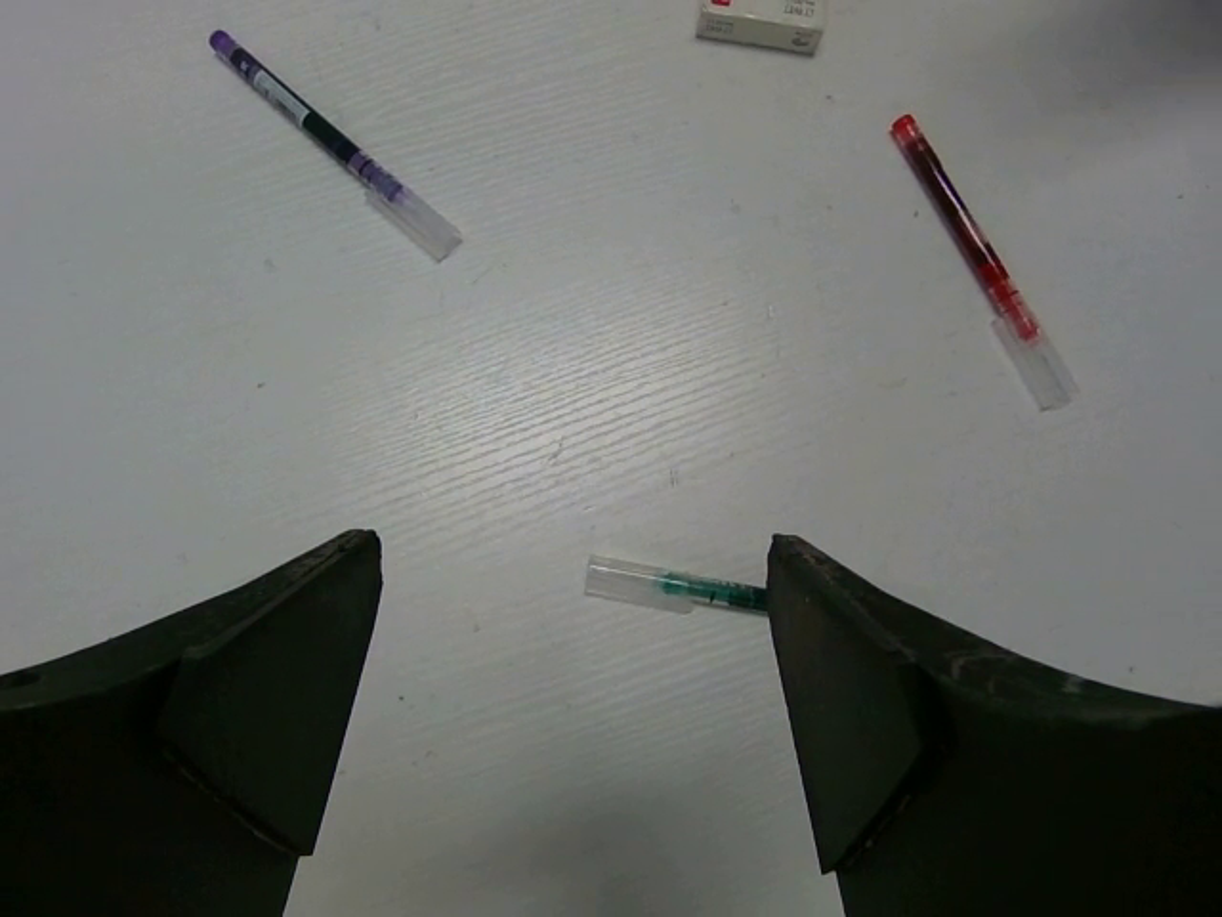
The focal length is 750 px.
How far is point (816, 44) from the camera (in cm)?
33.3
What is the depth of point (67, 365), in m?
0.303
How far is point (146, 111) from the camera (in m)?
0.322
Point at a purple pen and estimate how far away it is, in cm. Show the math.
Pixel: (430, 230)
Edges: (211, 42), (451, 249)
Size in pixels = sqrt((451 - 211)^2 + (249 - 42)^2) = 317 px
True size ≈ 14.1 cm
Distance = focal length * true size / size in pixels = 750 * 14.1 / 317 = 33.4 cm
